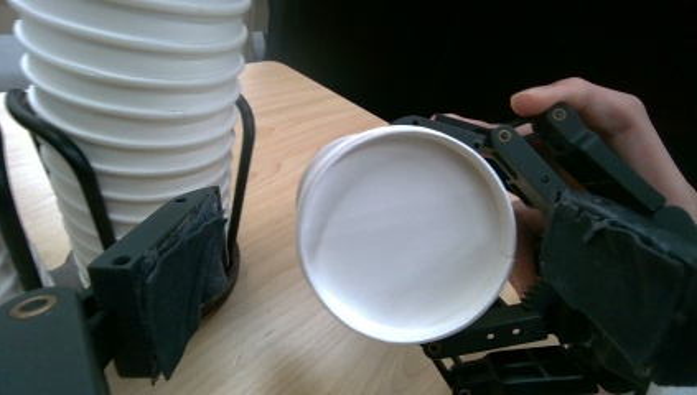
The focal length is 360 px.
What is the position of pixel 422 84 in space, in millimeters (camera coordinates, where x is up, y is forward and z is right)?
(371, 1177, 244)

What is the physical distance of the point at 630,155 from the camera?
0.146 m

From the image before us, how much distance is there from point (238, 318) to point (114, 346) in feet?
0.591

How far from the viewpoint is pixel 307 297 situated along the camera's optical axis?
0.260 metres

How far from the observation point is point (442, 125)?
15.2 cm

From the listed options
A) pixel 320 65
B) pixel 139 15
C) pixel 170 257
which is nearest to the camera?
pixel 170 257

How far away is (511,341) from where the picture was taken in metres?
0.144

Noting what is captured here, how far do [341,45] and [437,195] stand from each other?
4.408 feet

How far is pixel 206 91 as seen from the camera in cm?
15.1

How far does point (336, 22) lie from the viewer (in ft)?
4.316

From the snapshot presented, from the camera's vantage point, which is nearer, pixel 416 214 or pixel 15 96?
pixel 416 214

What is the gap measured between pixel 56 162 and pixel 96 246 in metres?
0.046

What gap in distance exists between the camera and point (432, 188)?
0.120 meters

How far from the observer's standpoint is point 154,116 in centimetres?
14.1

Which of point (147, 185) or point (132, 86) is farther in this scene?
point (147, 185)

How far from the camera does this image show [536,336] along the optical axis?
143 mm

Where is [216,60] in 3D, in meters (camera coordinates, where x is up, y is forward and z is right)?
(0.057, 0.148, -0.055)

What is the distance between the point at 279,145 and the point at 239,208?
0.201 m

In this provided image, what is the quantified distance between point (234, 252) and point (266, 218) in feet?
0.206

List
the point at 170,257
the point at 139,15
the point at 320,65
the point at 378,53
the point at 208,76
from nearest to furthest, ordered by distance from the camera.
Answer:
the point at 170,257
the point at 139,15
the point at 208,76
the point at 378,53
the point at 320,65

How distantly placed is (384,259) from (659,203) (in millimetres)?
103

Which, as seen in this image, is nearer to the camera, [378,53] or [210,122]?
[210,122]

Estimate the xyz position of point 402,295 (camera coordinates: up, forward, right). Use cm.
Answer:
(-3.4, 12.4, 1.9)
